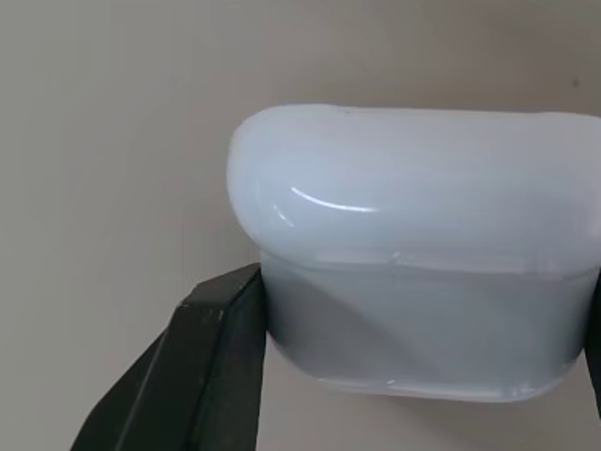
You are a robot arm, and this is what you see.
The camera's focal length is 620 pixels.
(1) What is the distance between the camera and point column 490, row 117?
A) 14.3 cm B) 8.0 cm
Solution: B)
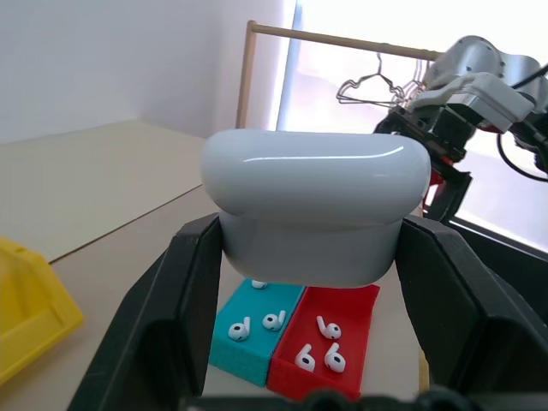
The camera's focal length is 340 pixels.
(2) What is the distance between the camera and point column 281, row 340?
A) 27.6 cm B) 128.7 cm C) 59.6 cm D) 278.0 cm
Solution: A)
